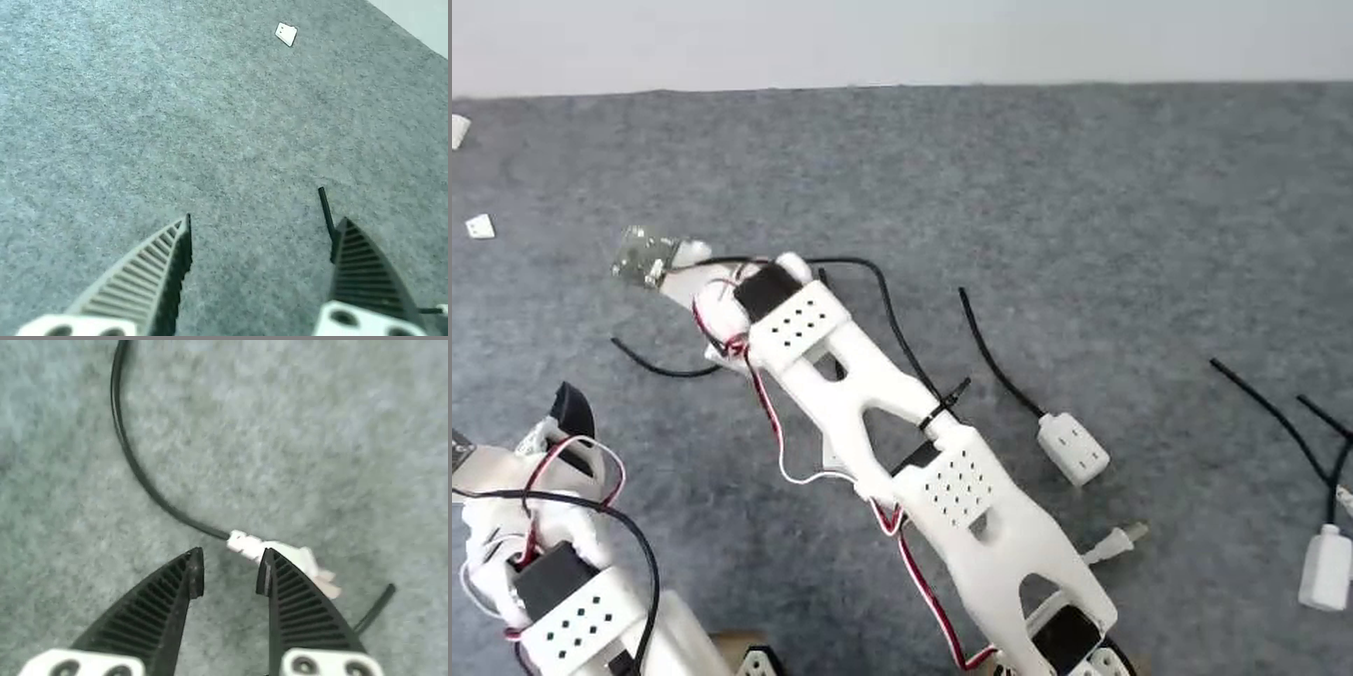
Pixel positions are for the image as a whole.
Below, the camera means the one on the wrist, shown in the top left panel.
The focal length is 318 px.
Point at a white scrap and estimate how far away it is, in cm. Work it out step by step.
Location: (286, 34)
Opposite edges: (276, 30), (295, 37)
Size in pixels = √((295 − 276)² + (37 − 30)²) = 20 px
Physical size ≈ 1.6 cm
Depth = focal length × physical size / size in pixels = 318 × 1.6 / 20 = 25.4 cm
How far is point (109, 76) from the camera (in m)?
0.192
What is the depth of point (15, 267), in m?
0.140
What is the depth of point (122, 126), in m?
0.182
